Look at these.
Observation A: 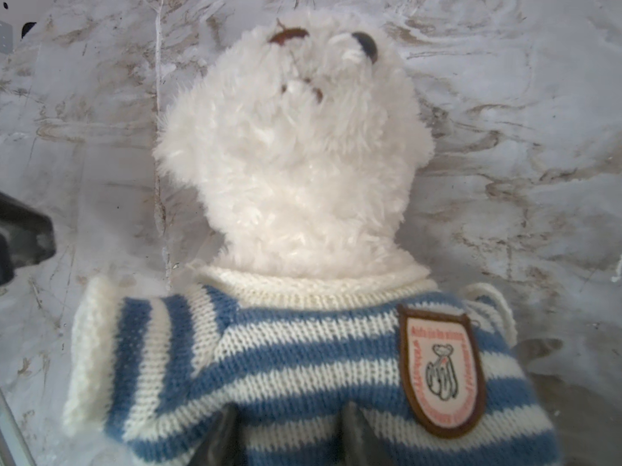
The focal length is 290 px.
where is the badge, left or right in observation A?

right

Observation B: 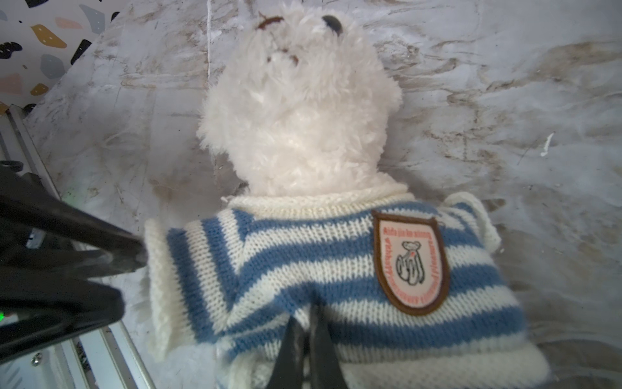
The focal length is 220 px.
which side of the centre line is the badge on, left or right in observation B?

right

